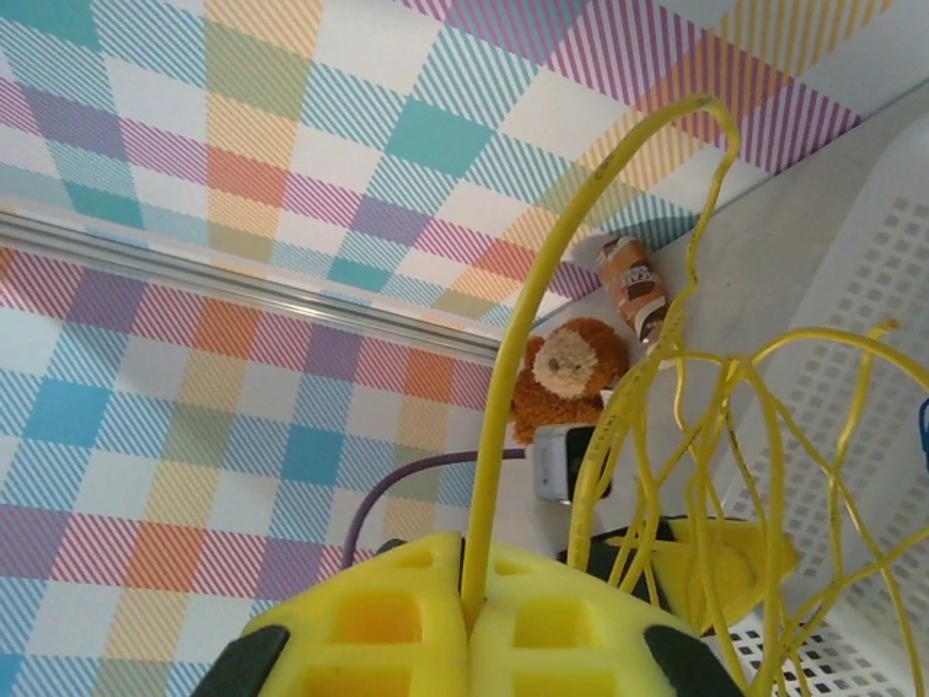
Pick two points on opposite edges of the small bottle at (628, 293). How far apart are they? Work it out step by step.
Real span ~ 5.6 cm
Endpoints: (612, 302), (659, 279)
Apparent span = sqrt((659 - 612)**2 + (302 - 279)**2) = 52 px
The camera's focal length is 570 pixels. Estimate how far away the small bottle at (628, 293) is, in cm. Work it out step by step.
Depth = focal length * real span / apparent span = 570 * 5.6 / 52 = 61.4 cm
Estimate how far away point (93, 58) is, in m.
0.514
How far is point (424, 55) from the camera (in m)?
0.466
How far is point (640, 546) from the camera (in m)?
0.245
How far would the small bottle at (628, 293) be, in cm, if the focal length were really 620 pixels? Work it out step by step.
Depth = focal length * real span / apparent span = 620 * 5.6 / 52 = 66.8 cm
